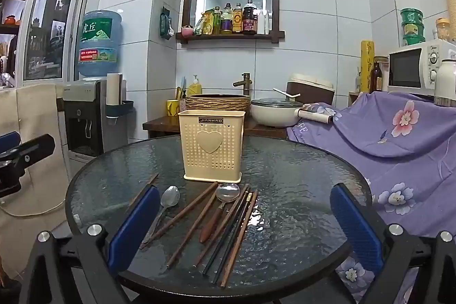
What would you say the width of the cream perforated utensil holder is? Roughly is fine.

roughly 13 cm

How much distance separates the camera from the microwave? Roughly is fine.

roughly 73 cm

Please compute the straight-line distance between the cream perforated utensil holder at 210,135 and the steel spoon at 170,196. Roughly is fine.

roughly 16 cm

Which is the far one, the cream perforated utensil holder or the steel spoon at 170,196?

the cream perforated utensil holder

